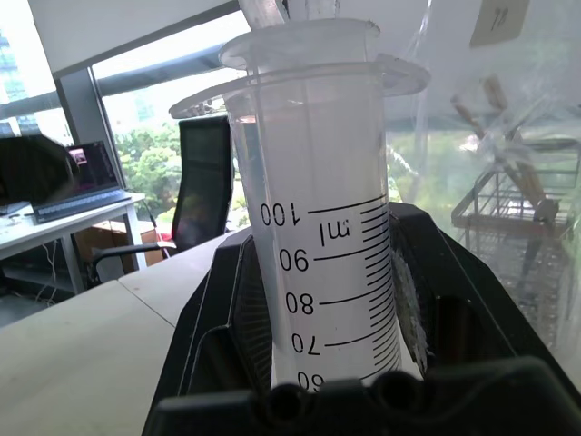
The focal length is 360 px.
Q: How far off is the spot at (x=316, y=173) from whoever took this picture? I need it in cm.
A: 7.4 centimetres
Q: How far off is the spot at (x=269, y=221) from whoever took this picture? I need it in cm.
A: 8.0 centimetres
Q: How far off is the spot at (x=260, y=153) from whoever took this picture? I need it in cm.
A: 7.7 centimetres
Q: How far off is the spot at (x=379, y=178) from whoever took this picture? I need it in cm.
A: 8.0 centimetres
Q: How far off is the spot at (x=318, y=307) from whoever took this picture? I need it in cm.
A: 8.1 centimetres
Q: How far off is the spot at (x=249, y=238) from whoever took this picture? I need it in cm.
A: 9.0 centimetres
